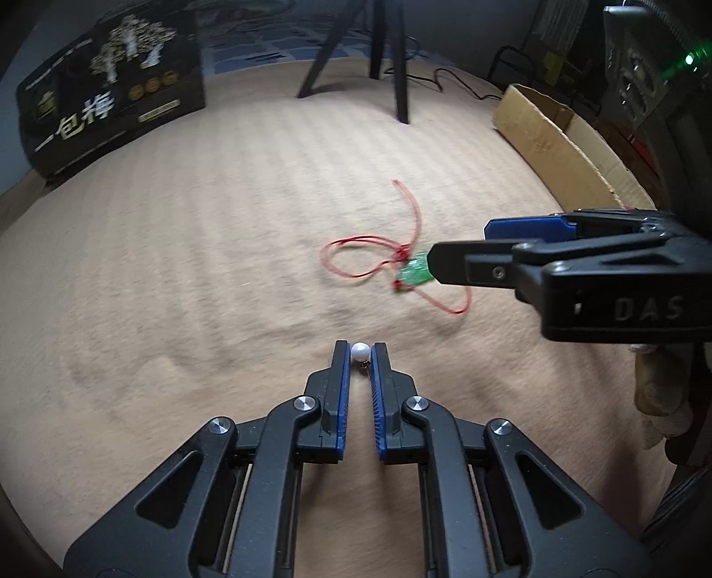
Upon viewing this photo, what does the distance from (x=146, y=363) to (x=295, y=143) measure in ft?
0.619

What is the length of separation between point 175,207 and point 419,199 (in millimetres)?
169

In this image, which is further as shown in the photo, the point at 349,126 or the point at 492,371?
the point at 349,126

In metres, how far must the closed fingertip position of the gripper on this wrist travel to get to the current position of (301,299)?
0.038

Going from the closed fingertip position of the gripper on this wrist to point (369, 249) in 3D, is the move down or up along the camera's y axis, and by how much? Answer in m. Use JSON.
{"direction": "up", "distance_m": 0.053}

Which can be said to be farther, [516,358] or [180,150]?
[180,150]

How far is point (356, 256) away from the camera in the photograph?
151 millimetres

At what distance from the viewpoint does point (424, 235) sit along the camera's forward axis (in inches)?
6.50

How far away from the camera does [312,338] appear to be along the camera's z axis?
12.6cm

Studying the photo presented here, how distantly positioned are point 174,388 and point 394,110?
1.020 feet

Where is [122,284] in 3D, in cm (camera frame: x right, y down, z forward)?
(-14.2, 0.3, 12.2)

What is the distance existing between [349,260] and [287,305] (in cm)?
4.2

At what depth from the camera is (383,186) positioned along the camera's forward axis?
7.23 inches

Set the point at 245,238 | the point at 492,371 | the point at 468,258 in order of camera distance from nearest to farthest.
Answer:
the point at 468,258 < the point at 492,371 < the point at 245,238

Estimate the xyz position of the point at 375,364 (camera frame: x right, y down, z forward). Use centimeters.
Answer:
(0.7, 3.3, 10.3)

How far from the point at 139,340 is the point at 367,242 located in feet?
0.459

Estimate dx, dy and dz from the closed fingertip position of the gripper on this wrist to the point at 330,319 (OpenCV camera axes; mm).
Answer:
(-12, -16, 1)

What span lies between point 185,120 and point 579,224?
1.140ft

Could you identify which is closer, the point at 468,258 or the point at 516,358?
the point at 468,258

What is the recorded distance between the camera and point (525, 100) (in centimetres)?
19.9

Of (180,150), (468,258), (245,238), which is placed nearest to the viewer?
(468,258)

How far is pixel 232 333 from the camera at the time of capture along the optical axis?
121mm

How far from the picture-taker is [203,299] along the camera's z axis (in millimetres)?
127

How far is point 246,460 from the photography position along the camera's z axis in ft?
0.200

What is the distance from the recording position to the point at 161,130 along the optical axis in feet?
0.665

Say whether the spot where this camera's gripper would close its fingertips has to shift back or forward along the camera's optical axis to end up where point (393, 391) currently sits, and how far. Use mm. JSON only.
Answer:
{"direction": "back", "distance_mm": 46}

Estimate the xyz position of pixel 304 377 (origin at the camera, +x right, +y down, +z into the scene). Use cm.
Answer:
(-2.4, 4.4, 11.6)
